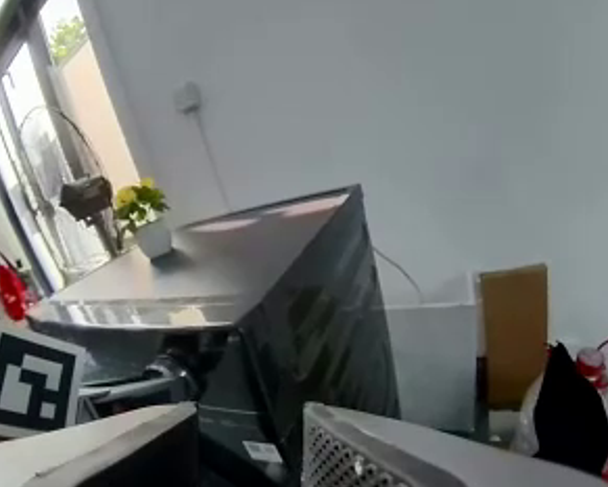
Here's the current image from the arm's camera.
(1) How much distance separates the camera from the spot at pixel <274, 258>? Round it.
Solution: About 0.38 meters.
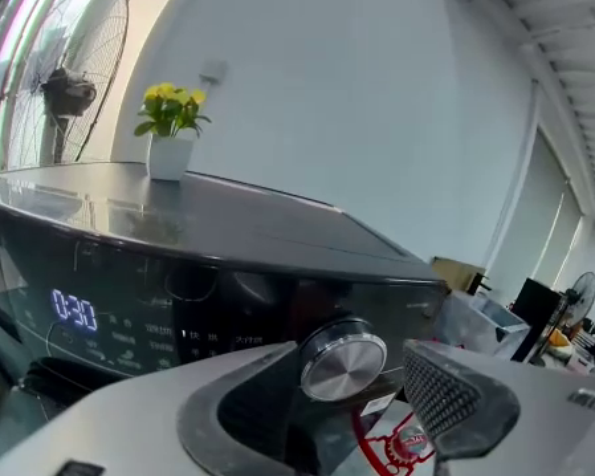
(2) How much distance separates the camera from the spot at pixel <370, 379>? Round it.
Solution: About 0.12 meters.
